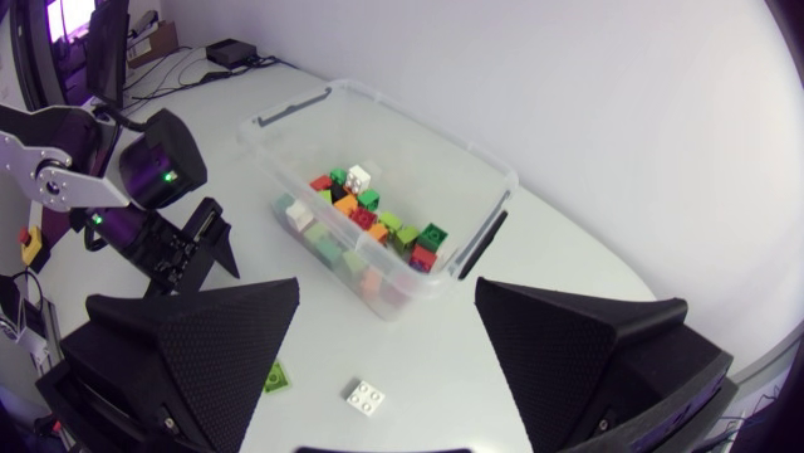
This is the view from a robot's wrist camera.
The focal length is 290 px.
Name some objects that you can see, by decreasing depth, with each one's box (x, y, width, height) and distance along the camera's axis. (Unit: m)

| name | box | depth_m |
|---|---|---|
| green toy brick | [357, 189, 22, 22] | 0.433 |
| white toy brick | [345, 165, 26, 30] | 0.428 |
| red toy brick | [350, 208, 27, 22] | 0.422 |
| green toy brick | [378, 211, 24, 26] | 0.410 |
| green toy brick | [393, 225, 27, 29] | 0.396 |
| green toy brick | [417, 223, 30, 30] | 0.391 |
| clear plastic bin | [239, 81, 279, 239] | 0.381 |
| red toy brick | [410, 245, 27, 28] | 0.378 |
| white toy brick | [286, 200, 28, 33] | 0.335 |
| green toy brick | [315, 238, 28, 31] | 0.329 |
| green toy brick | [304, 223, 24, 22] | 0.312 |
| white toy brick | [347, 381, 37, 36] | 0.265 |
| green toy brick | [264, 361, 26, 32] | 0.259 |

